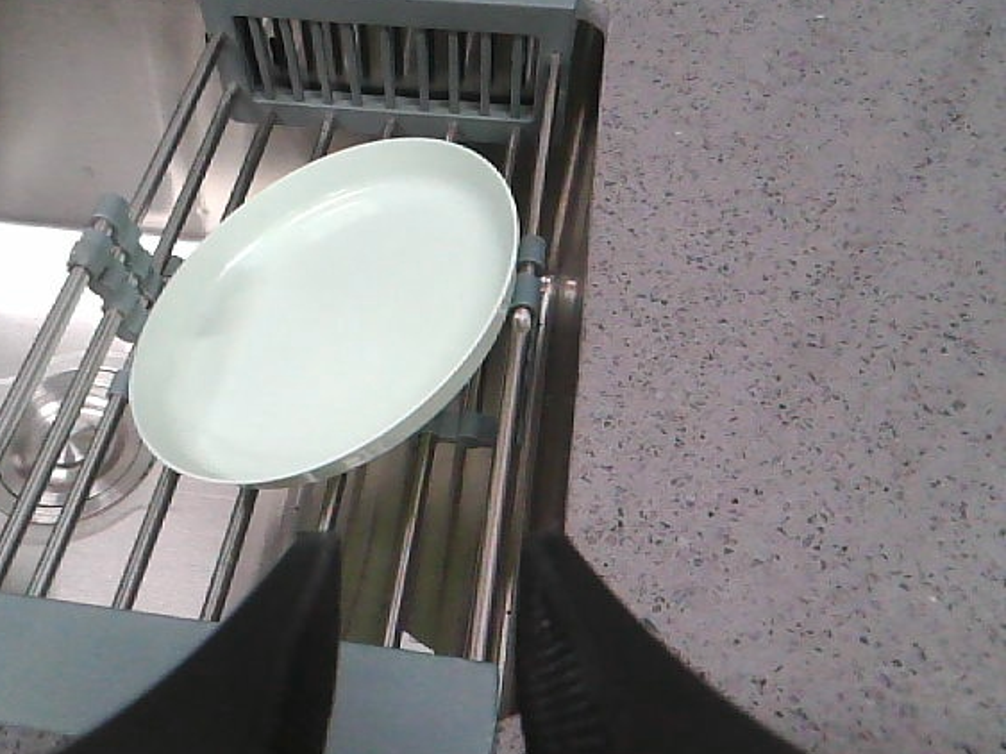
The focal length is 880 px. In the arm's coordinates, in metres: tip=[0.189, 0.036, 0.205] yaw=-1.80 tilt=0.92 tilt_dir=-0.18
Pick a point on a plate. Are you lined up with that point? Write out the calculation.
Plate: at (327, 315)
Going straight down, the gripper lands at: (450, 743)
Offset right in the picture ≈ -0.054 m
Offset up in the picture ≈ 0.183 m
Picture right, in the arm's axes = (cos(yaw), sin(yaw)) = (cos(-1.80), sin(-1.80)) = (-0.227, -0.974)
Picture up, in the arm's axes = (-sin(yaw), cos(yaw)) = (0.974, -0.227)
Move = offset right * picture right + offset up * picture up = -0.054 * (-0.227, -0.974) + 0.183 * (0.974, -0.227) = (0.190, 0.011) m
Target = tip + move = (0.189, 0.036) + (0.190, 0.011) = (0.379, 0.047) m
Distance to move = sqrt(0.190^2 + 0.011^2) = 0.190 m
Lined up (within 0.02 m)? 0.190 >= 0.02, so no
